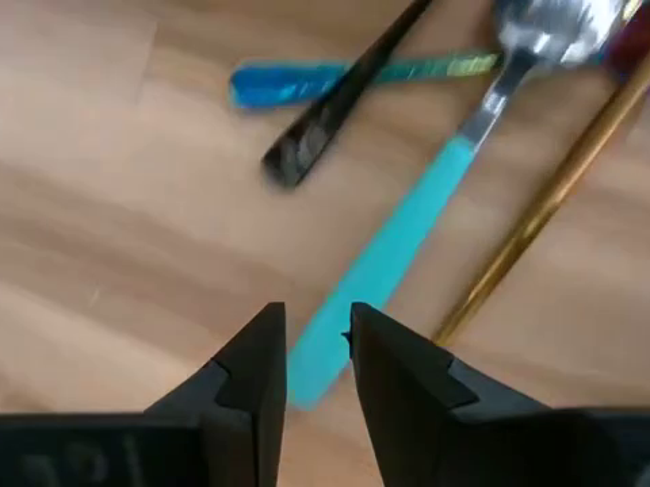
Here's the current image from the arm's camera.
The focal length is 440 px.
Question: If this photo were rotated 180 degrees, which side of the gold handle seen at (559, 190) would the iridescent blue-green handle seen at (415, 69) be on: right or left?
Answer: right

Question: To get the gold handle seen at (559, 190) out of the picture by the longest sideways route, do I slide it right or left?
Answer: left

